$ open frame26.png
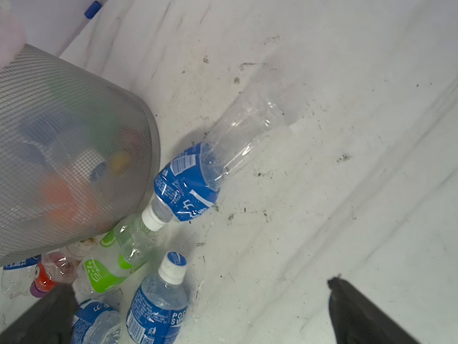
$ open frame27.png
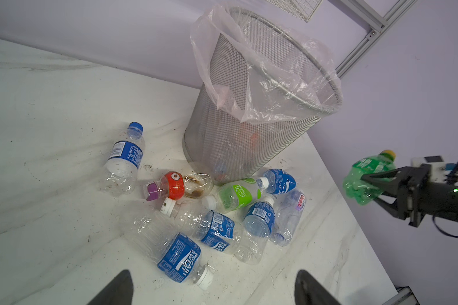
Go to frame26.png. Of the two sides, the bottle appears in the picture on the left.
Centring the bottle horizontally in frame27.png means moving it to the right.
